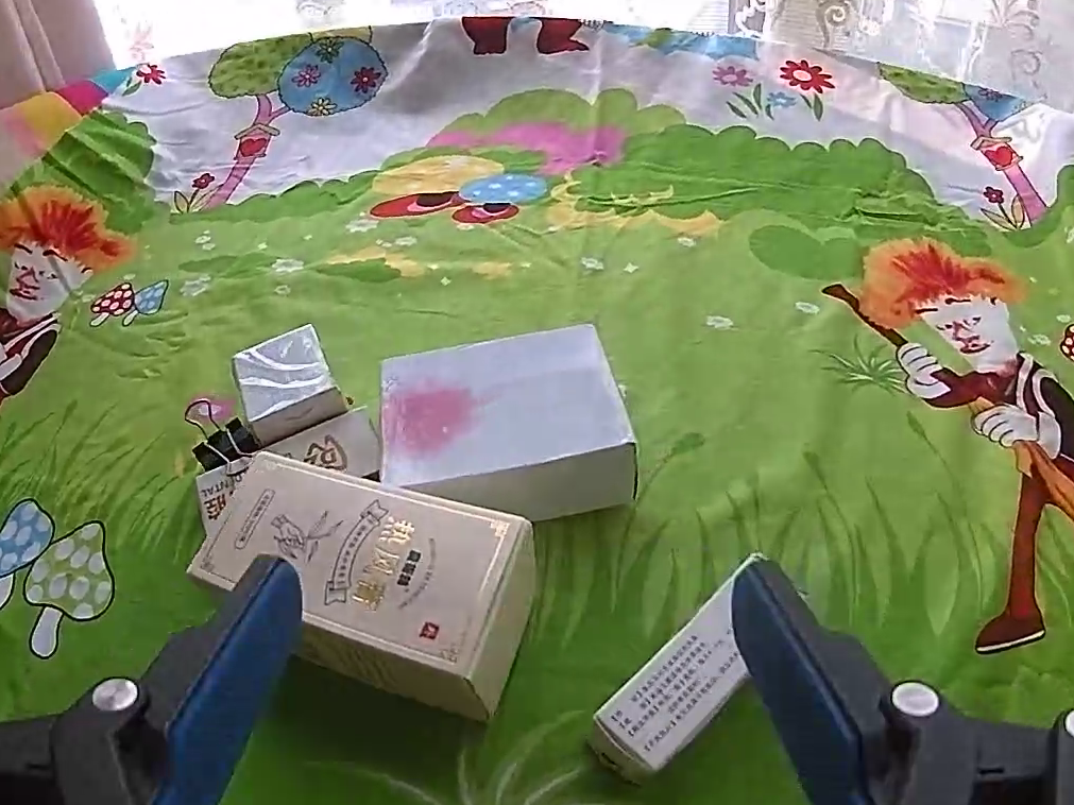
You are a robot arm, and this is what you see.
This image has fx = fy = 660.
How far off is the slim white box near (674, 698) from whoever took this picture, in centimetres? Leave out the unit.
16.1
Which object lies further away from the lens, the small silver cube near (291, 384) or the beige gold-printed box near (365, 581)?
small silver cube
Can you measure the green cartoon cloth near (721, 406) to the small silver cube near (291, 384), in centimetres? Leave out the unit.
18.1
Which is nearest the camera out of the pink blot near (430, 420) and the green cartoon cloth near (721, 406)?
pink blot
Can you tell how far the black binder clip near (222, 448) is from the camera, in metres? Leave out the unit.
0.255
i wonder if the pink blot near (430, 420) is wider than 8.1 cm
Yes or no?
No.
